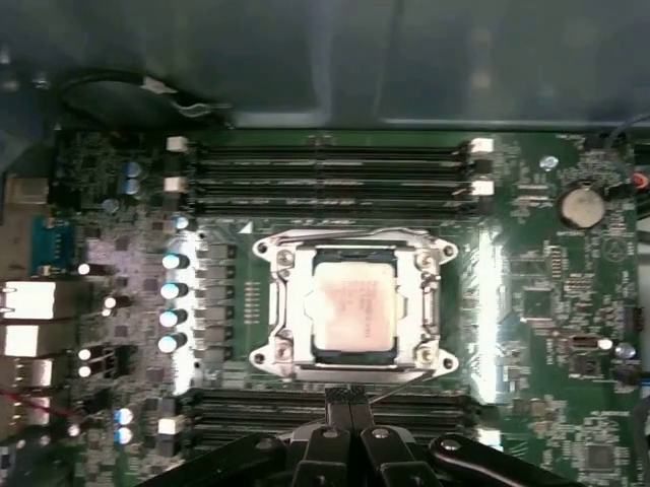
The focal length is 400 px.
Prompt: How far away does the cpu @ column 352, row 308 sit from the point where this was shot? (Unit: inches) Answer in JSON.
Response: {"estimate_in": 7.7}

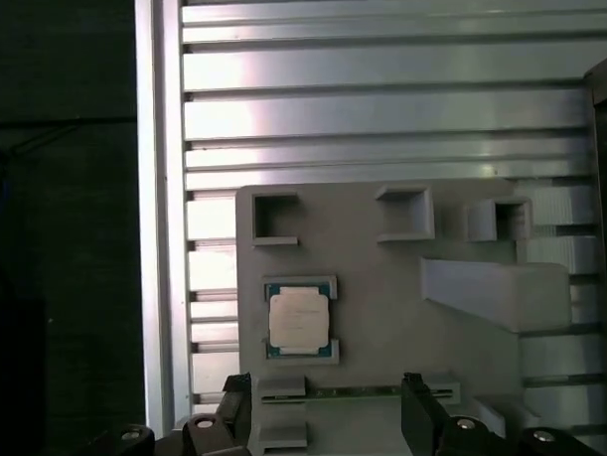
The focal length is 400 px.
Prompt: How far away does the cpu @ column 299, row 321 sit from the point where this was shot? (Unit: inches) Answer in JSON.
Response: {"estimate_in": 11.2}

